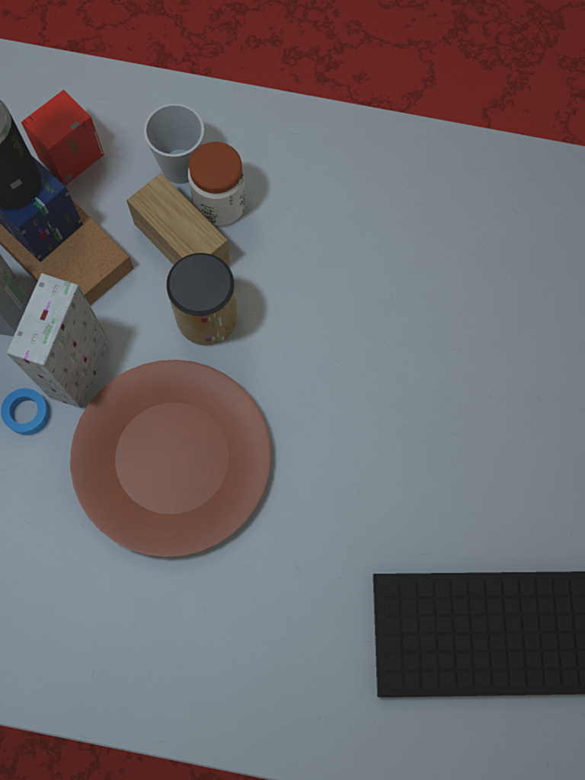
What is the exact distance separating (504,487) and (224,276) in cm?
40.3

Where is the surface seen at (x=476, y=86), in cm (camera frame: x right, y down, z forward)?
(42.9, -70.7, 197.9)

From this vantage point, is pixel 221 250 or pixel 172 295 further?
pixel 221 250

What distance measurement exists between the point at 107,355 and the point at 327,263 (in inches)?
11.45

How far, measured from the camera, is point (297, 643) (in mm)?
934

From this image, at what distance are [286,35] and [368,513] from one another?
1420 millimetres

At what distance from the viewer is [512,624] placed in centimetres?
93.0

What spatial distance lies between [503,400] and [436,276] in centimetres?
17.5

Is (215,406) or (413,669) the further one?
(215,406)

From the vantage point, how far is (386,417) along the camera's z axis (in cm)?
100.4

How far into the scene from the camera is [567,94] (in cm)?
198.1

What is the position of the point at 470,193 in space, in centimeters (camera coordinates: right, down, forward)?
(22.7, -25.1, 108.5)

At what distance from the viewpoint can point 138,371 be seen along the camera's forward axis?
993 mm

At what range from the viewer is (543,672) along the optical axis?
36.22 inches

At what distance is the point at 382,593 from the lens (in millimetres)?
937

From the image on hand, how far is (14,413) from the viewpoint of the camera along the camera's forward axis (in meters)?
0.99
